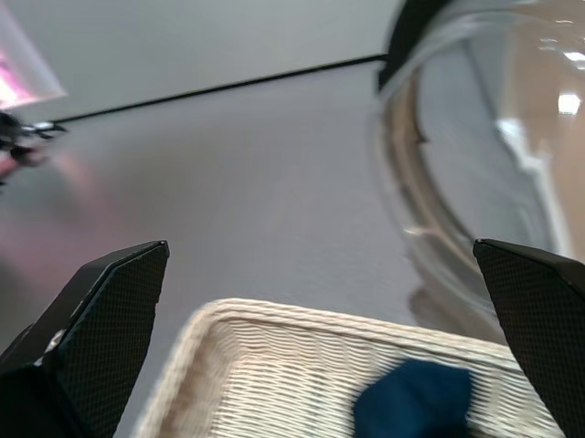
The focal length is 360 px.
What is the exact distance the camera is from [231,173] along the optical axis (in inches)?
53.32

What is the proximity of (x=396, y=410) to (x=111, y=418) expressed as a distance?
25.0cm

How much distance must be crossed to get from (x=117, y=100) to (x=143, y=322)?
2555 millimetres

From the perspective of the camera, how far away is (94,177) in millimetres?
1694

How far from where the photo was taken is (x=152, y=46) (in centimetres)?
195.5

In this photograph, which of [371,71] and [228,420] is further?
[371,71]

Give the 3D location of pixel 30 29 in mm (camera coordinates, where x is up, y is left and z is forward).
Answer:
(1074, 1475, 2011)

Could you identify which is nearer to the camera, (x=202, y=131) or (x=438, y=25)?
(x=438, y=25)

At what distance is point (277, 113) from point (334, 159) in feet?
1.797

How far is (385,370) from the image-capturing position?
0.305m

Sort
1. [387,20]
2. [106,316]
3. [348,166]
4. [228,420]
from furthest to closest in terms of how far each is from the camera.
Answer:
[387,20] → [348,166] → [228,420] → [106,316]

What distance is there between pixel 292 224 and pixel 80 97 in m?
2.029

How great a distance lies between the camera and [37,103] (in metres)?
2.417

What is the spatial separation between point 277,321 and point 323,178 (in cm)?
87.9

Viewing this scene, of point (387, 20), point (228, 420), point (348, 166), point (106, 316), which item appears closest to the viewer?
point (106, 316)

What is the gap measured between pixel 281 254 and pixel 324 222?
0.503 ft

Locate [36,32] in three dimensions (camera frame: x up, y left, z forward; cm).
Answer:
(106.3, 145.0, 201.9)

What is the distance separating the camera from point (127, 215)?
1.353 metres

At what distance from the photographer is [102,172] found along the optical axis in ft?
5.616

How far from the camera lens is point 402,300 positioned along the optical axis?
74.4 cm

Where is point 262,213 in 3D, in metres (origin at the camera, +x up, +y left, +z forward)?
(0.013, 0.086, 1.113)

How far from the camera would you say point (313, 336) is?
0.314 metres

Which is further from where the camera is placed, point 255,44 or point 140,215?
point 255,44
